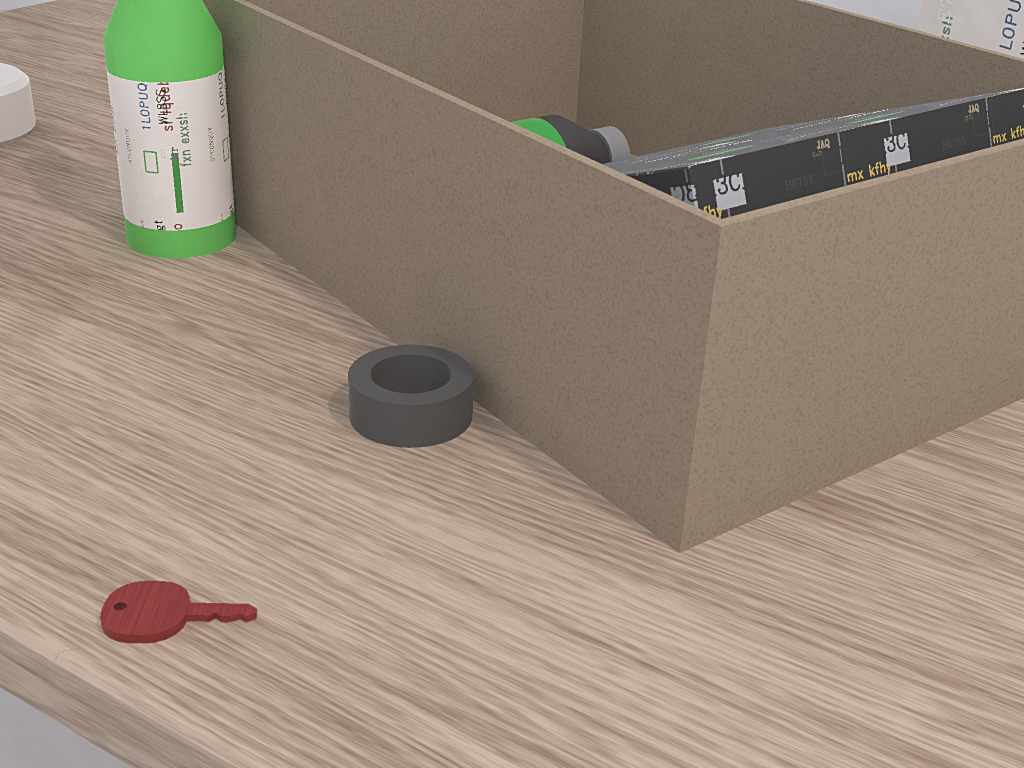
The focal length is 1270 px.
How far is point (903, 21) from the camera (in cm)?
380.2
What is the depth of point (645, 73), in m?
0.760
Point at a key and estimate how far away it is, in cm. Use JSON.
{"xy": [161, 612], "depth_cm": 39.1}
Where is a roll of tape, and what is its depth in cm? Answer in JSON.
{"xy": [405, 410], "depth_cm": 47.8}
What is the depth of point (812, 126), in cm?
56.6
